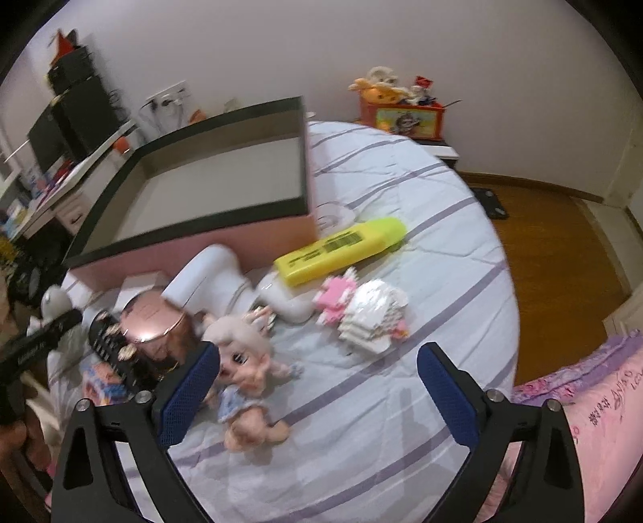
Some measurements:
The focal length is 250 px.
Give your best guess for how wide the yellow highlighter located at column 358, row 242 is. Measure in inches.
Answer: 1.0 in
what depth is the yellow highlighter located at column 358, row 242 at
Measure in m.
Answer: 0.164 m
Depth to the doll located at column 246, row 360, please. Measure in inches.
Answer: 4.6 in
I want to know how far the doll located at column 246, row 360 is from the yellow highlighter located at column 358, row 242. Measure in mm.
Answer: 102 mm
